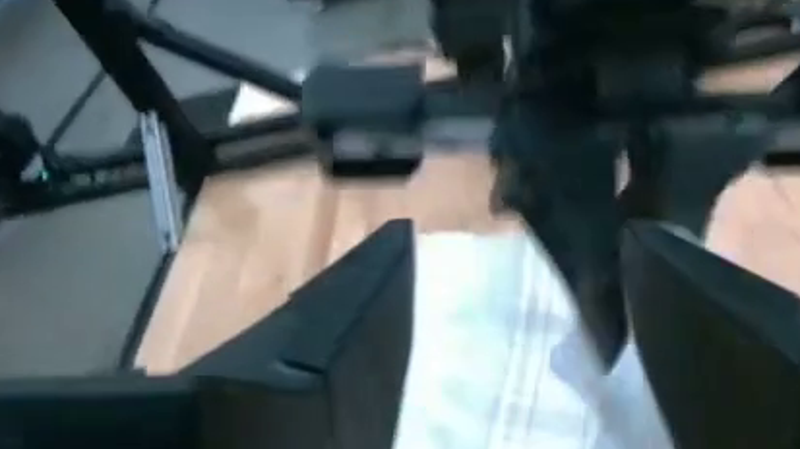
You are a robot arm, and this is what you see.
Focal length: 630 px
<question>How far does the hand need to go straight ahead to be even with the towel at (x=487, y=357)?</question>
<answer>30.9 cm</answer>
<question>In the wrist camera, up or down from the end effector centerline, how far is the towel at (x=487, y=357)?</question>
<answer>28.0 cm down</answer>
